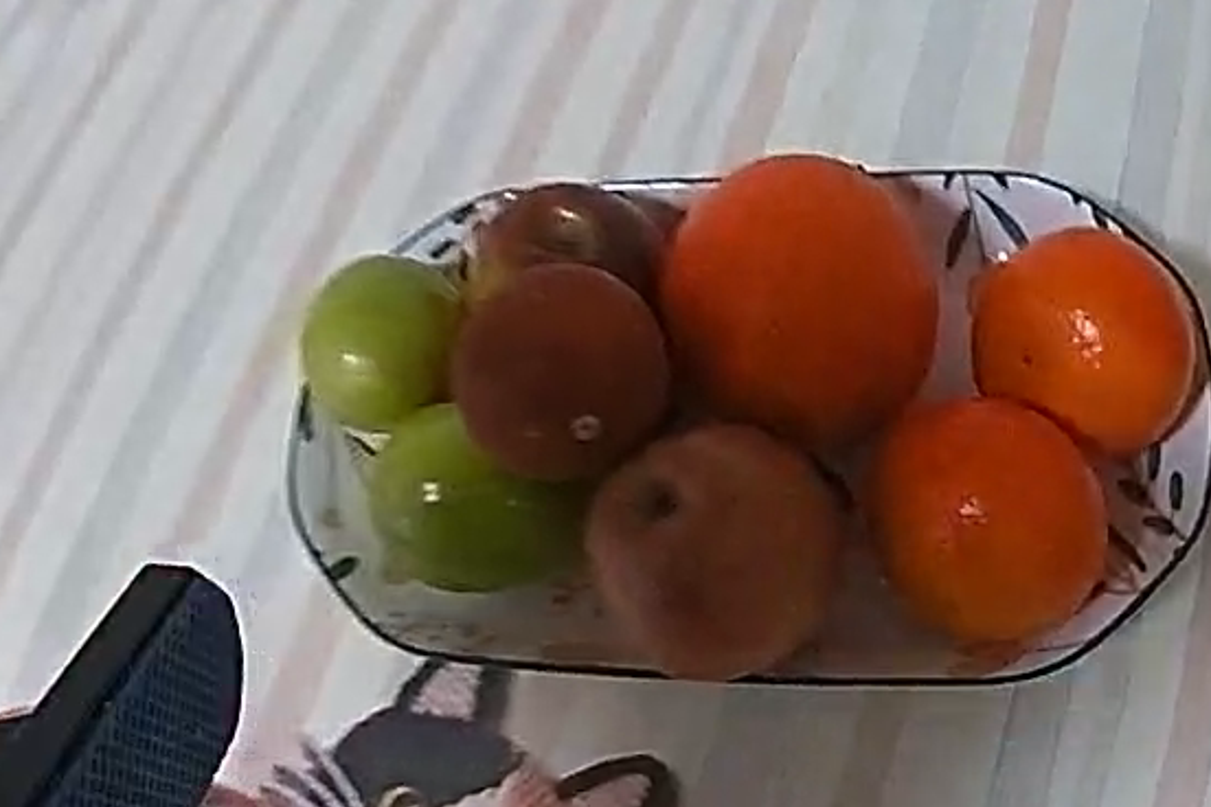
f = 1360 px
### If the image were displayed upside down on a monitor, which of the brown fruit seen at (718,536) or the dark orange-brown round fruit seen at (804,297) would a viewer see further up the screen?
The brown fruit

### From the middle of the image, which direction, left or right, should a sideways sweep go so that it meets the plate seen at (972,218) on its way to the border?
Right

